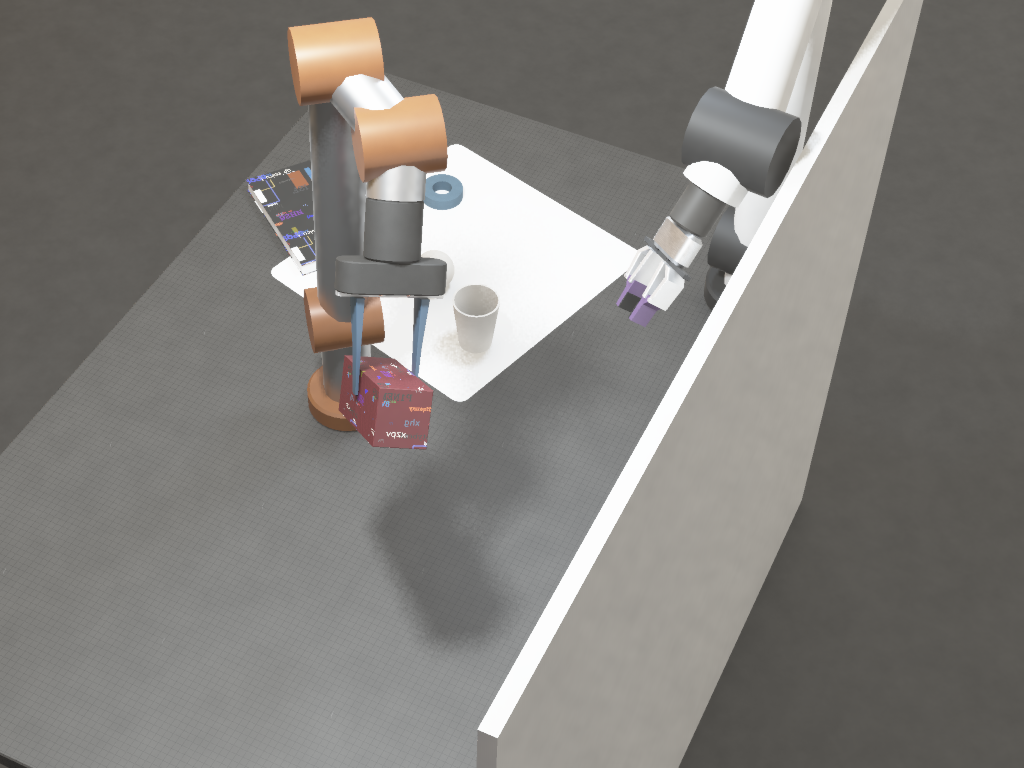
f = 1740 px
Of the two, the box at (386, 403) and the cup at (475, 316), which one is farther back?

The cup

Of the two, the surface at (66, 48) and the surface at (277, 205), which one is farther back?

The surface at (66, 48)

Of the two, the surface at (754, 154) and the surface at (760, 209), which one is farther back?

The surface at (760, 209)

